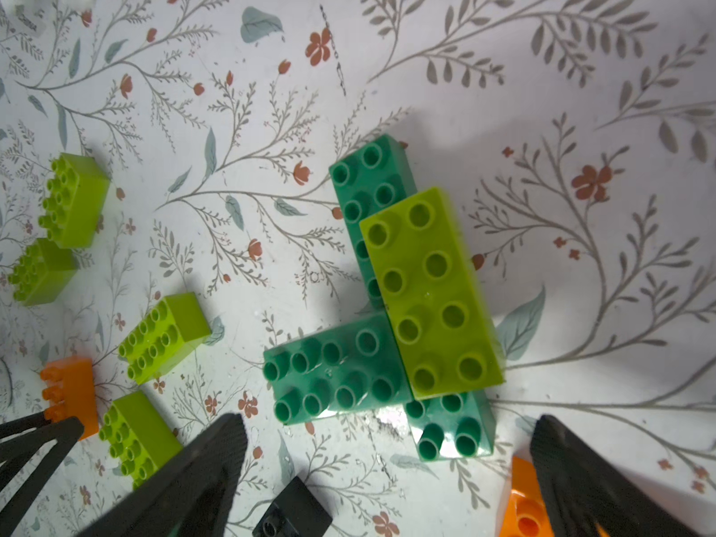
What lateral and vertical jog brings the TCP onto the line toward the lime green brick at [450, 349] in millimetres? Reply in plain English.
Slide 20 mm right and 20 mm up.
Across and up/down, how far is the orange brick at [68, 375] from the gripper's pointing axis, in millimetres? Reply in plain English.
The gripper should go 276 mm left and 107 mm down.
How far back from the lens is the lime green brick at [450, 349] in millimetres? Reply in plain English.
About 99 mm from the camera.
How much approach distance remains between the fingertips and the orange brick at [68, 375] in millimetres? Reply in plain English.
Approx. 124 mm.
